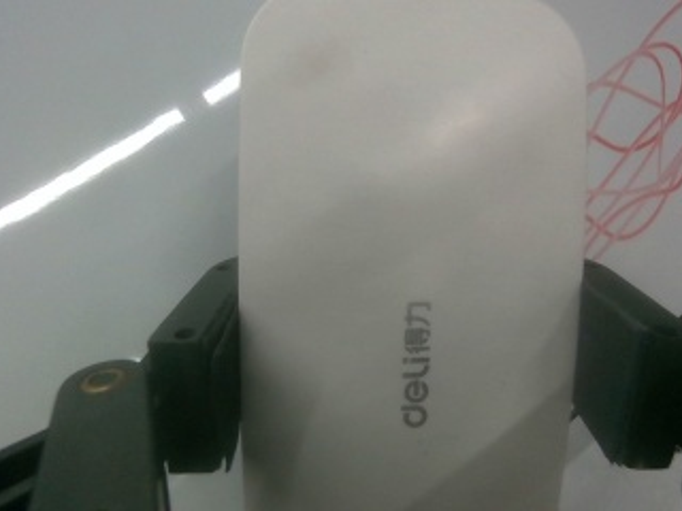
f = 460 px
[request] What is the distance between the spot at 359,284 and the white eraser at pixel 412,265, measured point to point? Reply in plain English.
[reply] Straight-line distance, the spot at 359,284 to the white eraser at pixel 412,265: 10 millimetres.
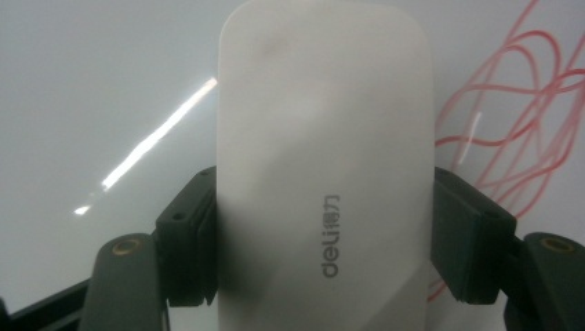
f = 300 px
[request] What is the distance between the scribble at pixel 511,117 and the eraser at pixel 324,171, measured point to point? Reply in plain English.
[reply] Straight-line distance, the scribble at pixel 511,117 to the eraser at pixel 324,171: 92 millimetres.
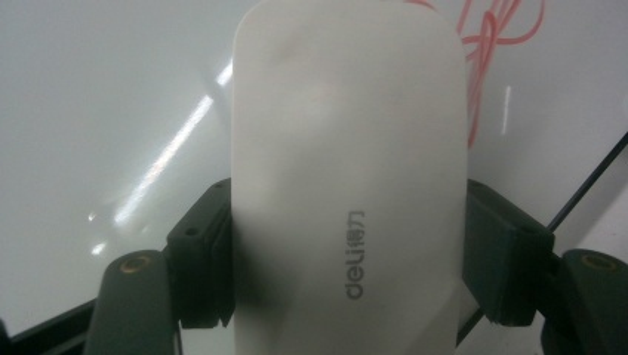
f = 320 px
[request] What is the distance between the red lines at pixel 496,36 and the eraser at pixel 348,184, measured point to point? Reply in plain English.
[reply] Straight-line distance, the red lines at pixel 496,36 to the eraser at pixel 348,184: 83 millimetres.
